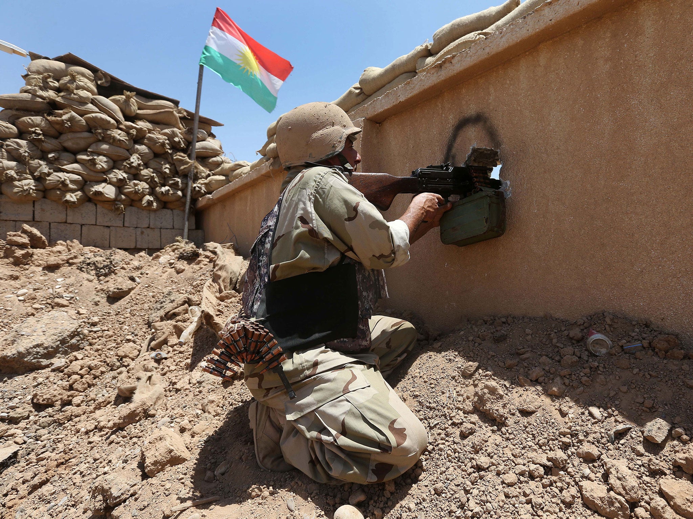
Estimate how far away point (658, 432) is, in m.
1.324
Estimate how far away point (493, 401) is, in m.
1.687
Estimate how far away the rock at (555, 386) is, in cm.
161.0
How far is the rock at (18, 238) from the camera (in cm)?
489.8
